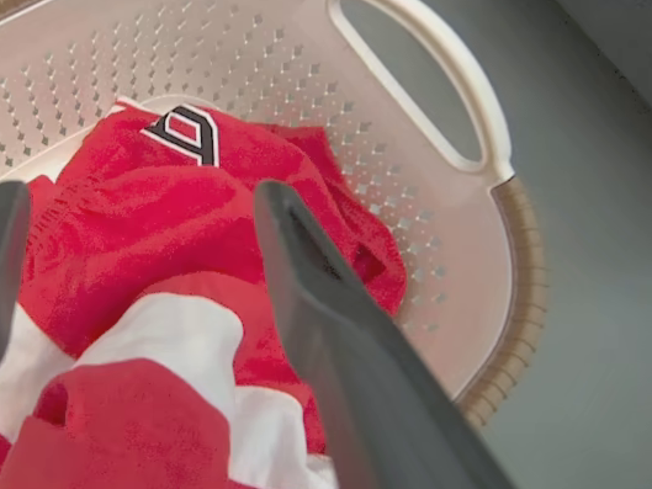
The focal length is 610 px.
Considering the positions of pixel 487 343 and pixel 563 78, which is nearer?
pixel 487 343

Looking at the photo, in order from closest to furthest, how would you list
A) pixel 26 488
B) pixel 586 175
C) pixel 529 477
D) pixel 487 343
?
pixel 26 488 < pixel 487 343 < pixel 529 477 < pixel 586 175

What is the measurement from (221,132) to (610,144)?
1.030 feet

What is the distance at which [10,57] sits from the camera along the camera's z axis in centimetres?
23.2

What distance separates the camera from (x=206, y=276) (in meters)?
0.20

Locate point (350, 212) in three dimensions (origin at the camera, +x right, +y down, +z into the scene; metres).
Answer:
(0.011, -0.015, 0.296)

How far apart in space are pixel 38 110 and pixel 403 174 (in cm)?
17.9

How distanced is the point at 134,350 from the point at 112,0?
0.16 meters

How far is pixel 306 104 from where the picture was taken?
30.2 centimetres

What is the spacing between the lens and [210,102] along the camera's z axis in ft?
1.11

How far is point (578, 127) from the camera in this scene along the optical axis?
46.6cm

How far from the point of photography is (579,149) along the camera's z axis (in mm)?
463

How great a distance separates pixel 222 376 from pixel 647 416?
0.36 metres

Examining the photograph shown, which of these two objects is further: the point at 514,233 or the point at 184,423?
the point at 514,233

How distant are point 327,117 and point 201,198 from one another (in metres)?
0.11

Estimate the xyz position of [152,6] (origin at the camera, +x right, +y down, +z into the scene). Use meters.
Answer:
(-0.079, -0.112, 0.265)

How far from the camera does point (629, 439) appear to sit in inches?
17.26

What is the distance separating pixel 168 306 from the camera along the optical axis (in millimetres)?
181

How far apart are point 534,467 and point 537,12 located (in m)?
0.31

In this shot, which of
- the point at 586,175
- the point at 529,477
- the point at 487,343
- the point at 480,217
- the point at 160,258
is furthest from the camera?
the point at 586,175

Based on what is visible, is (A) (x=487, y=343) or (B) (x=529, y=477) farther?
(B) (x=529, y=477)

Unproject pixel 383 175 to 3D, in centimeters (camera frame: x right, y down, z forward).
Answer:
(2.6, -3.2, 29.4)

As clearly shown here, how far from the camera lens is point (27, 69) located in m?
0.25
